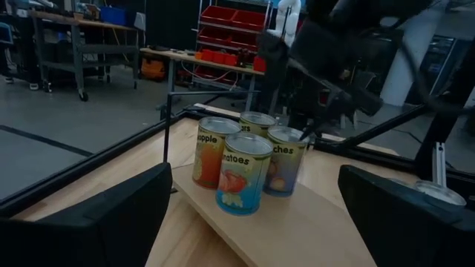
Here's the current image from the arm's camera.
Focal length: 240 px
How far forward must the end effector still travel before its fingertips draw level with the silver-topped can near <284, 136> in meters? Roughly is fine. Reply in plain English.
Answer: 0.25 metres.
Sideways, where's the silver-topped can near <284, 136> compared to the fingertips in meters? Roughly is fine. Reply in plain English.
Answer: About 0.06 metres to the right.
